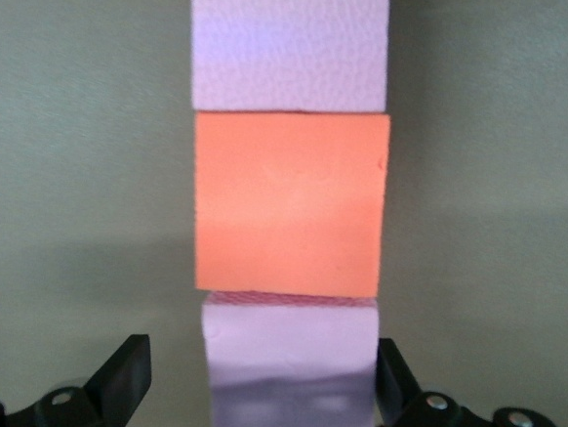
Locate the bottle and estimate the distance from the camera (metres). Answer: Not visible.
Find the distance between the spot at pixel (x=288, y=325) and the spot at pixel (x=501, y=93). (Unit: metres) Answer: 0.138
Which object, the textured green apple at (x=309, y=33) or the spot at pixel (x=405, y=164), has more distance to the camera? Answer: Not in frame.
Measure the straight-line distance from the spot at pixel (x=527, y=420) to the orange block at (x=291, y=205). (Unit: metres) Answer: 0.085
